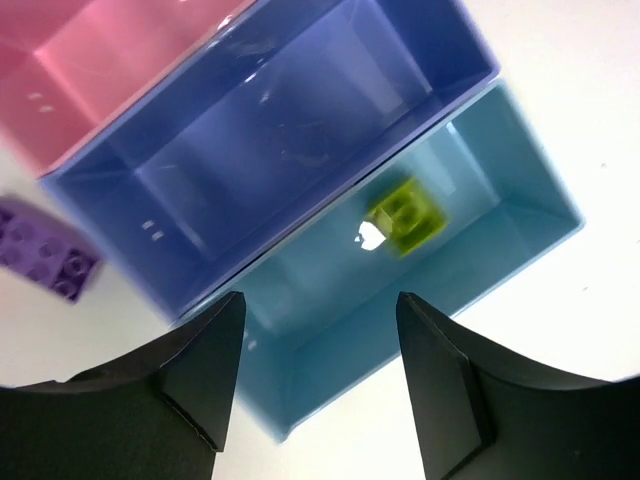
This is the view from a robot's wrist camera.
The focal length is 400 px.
[request] If a tag for the gripper must sit beside it facing the yellow-green lego at pixel column 405, row 219, should it go on the gripper's right or left side?
1. left
2. right
[reply] 2.
[request] To extend this photo's scene beyond the yellow-green lego at pixel column 405, row 219, continuing away from the gripper, should I add canvas on the right or left edge?
1. left
2. right
[reply] 2.
